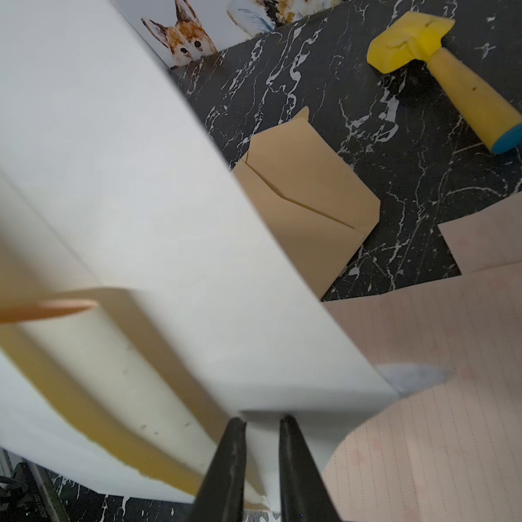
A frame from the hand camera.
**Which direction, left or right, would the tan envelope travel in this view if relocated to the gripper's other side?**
left

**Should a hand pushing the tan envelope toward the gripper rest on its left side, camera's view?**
no

